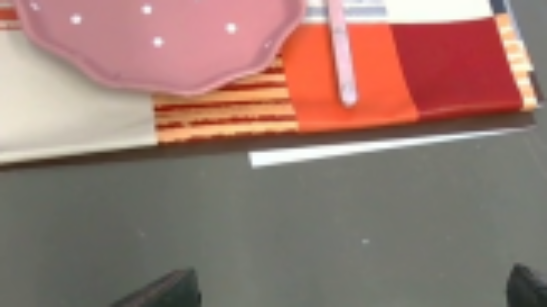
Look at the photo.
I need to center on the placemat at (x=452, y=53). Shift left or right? Right
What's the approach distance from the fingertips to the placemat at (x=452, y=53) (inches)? 11.4 inches
